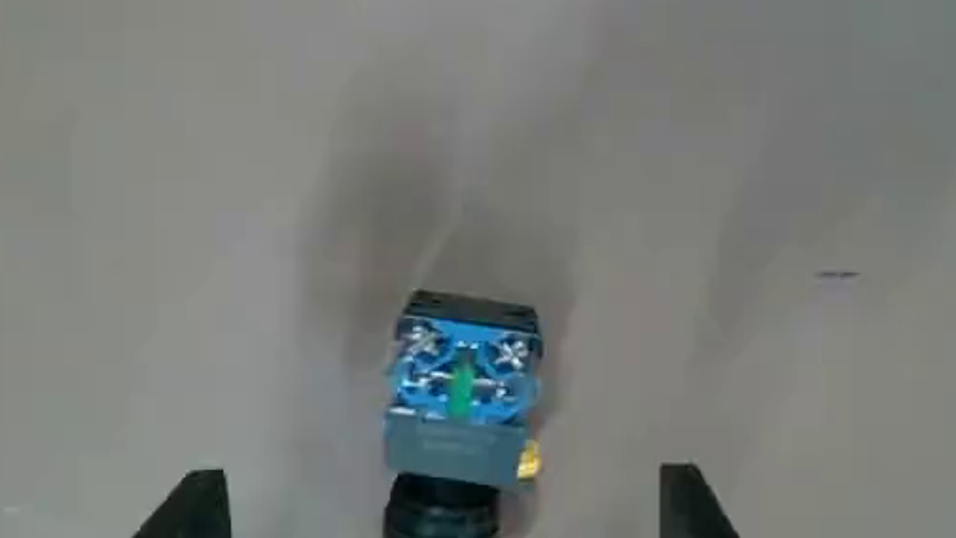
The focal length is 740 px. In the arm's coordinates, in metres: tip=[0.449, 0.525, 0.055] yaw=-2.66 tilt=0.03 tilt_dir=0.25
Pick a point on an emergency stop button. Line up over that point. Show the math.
Emergency stop button: pixel (447, 468)
Spot straight below the gripper: (457, 438)
Error right in the picture ≈ -0.003 m
Error up in the picture ≈ -0.008 m
Picture right, in the arm's axes = (cos(yaw), sin(yaw)) = (cos(-2.66), sin(-2.66)) = (-0.886, -0.463)
Picture up, in the arm's axes = (-sin(yaw), cos(yaw)) = (0.463, -0.886)
Move = error right × picture right + error up × picture up = -0.003 × (-0.886, -0.463) + (-0.008) × (0.463, -0.886) = (-0.001, 0.008) m
New position = tip + move = (0.449, 0.525) + (-0.001, 0.008) = (0.448, 0.533) m
Length of the move = √((-0.001)² + 0.008²) = 0.008 m
Lined up to begin with (within 0.02 m)? 0.008 < 0.02, so yes
